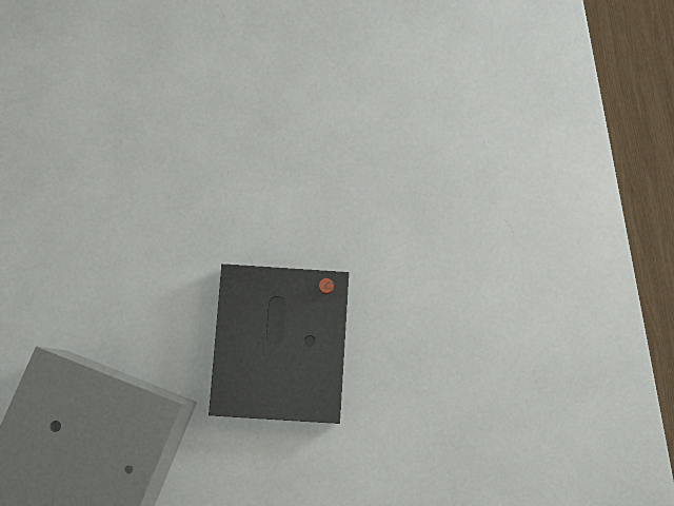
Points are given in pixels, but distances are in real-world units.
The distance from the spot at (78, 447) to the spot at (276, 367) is 4 in.
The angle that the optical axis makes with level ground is 81 degrees.
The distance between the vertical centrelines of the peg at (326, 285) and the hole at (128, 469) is 5 in.
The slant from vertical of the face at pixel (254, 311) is 90 degrees.
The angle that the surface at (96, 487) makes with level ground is 0 degrees.
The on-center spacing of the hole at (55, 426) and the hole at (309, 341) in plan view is 5 in.
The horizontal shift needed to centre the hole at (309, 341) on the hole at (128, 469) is 4 in.
